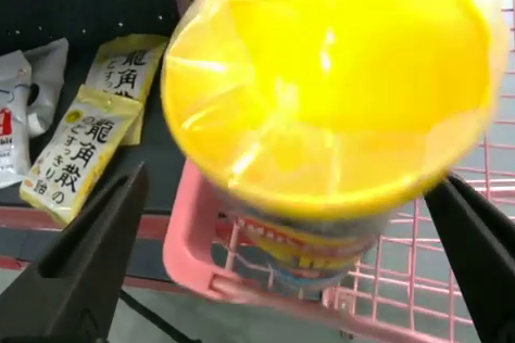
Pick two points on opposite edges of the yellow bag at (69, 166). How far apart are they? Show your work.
Physical size: about 18.3 cm
Edge pixels: (43, 210), (113, 96)
Size in the image = sqrt((113 - 43)^2 + (210 - 96)^2) = 134 px
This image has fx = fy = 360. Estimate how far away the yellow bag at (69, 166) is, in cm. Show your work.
Depth = focal length * physical size / size in the image = 360 * 18.3 / 134 = 49.2 cm
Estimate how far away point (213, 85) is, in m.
0.07
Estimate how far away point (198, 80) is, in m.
0.07
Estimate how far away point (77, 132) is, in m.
0.50
